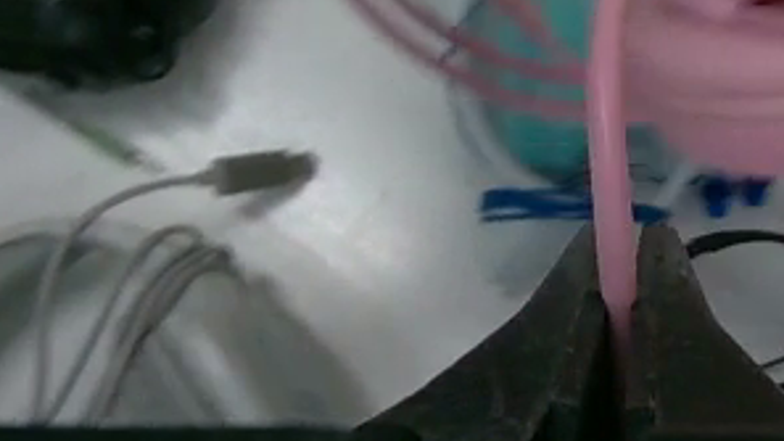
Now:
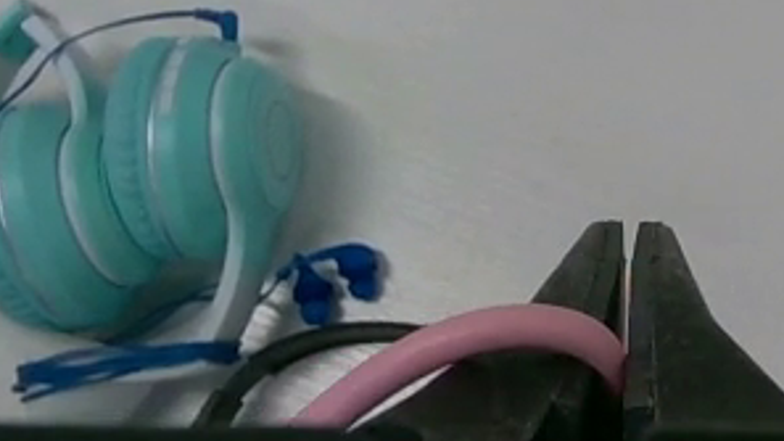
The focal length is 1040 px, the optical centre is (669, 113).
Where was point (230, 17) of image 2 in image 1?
out of view
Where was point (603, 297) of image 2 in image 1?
on the gripper
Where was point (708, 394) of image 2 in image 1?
on the gripper
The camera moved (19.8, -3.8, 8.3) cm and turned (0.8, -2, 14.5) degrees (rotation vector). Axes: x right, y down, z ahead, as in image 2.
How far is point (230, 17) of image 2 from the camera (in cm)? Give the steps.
Same point in image 1: out of view, so can't triangulate
Depth ≈ 43.7 cm
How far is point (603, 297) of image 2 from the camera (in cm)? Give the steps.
Same point in image 1: it moves with the camera, so can't triangulate
Depth ≈ 11.1 cm
